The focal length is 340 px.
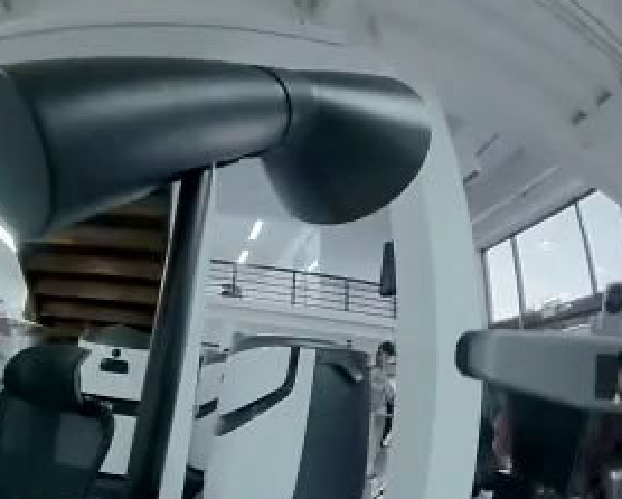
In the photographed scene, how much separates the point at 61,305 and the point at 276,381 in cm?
231.9

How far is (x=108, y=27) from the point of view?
138.1 centimetres

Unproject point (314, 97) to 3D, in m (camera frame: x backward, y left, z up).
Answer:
(-0.194, -0.006, 0.082)

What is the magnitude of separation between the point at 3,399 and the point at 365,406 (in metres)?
1.483

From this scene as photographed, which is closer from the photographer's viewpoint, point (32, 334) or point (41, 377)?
point (41, 377)

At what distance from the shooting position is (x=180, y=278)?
11.3 cm

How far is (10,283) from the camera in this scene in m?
2.862

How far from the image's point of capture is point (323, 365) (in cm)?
150.5

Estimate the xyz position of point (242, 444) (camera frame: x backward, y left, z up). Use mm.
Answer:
(-1267, 232, -808)

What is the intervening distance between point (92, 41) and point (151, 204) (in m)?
1.107

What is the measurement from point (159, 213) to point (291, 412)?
1.594m

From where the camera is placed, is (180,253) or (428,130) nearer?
(180,253)

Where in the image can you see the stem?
[166, 359]

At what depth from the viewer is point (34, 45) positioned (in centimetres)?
130.6

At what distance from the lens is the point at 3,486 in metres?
0.450

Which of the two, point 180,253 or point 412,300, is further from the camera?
point 412,300

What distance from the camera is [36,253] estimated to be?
216.2 cm

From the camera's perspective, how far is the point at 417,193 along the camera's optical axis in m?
1.487
